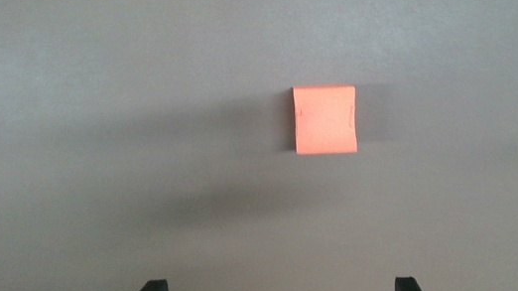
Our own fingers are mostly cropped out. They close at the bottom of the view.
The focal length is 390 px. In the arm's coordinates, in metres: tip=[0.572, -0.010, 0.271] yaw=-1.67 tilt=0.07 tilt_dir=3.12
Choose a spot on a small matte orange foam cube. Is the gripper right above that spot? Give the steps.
Small matte orange foam cube: at (323, 108)
Going straight down, the gripper lands at: (294, 155)
Offset right in the image ≈ 0.031 m
Offset up in the image ≈ 0.054 m
Image right, in the arm's axes = (cos(yaw), sin(yaw)) = (cos(-1.67), sin(-1.67)) = (-0.099, -0.995)
Image up, in the arm's axes = (-sin(yaw), cos(yaw)) = (0.995, -0.099)
Move = offset right × image right + offset up × image up = 0.031 × (-0.099, -0.995) + 0.054 × (0.995, -0.099) = (0.051, -0.036) m
Goal = tip + move = (0.572, -0.010) + (0.051, -0.036) = (0.623, -0.046) m
Length of the move = √(0.051² + (-0.036)²) = 0.062 m
Lined up (within 0.02 m)? 0.062 ≥ 0.02, so no
